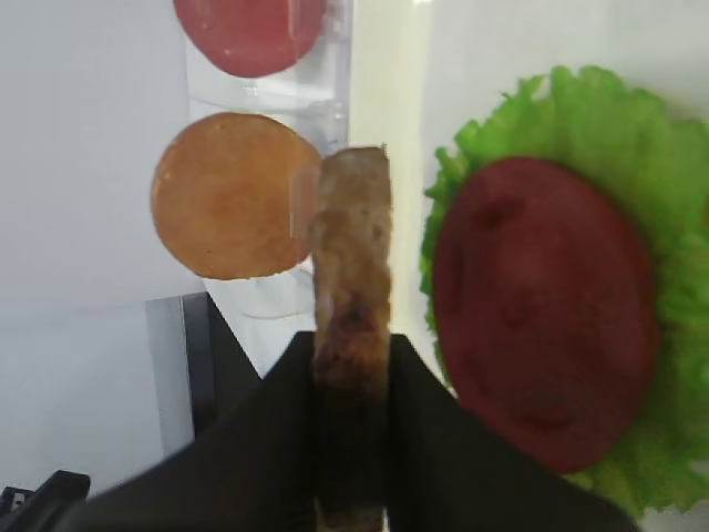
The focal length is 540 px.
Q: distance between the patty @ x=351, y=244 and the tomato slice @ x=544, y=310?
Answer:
I'd say 6.4 centimetres.
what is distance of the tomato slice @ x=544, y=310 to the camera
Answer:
It's 13.5 centimetres away.
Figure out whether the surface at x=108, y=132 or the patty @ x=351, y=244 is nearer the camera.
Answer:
It looks like the patty @ x=351, y=244 is nearer.
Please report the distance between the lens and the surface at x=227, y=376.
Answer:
Approximately 72.8 centimetres.
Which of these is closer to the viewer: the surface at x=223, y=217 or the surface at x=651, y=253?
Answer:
The surface at x=651, y=253 is closer.
